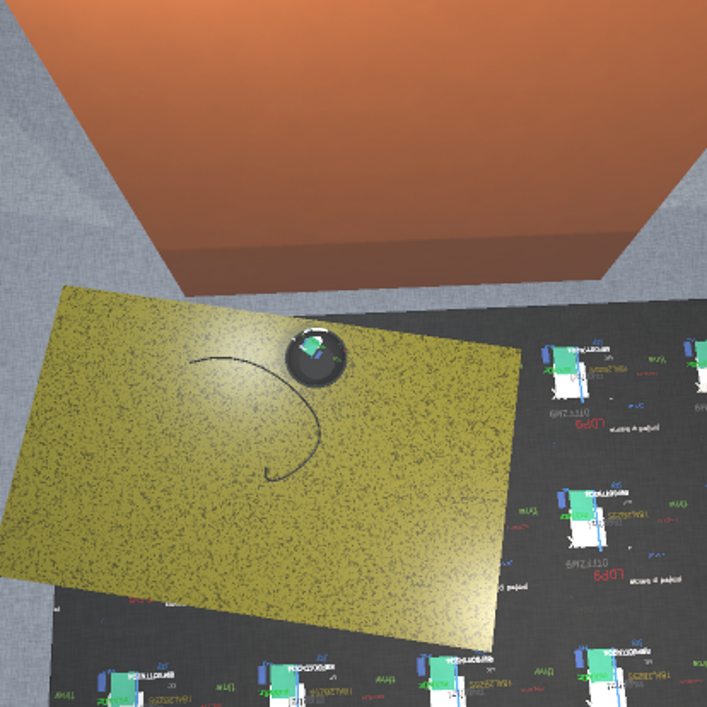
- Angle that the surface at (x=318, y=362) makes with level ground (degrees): 0°
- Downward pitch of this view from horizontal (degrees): 73°
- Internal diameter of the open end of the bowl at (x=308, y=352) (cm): 8cm
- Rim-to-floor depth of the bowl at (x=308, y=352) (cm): 2cm
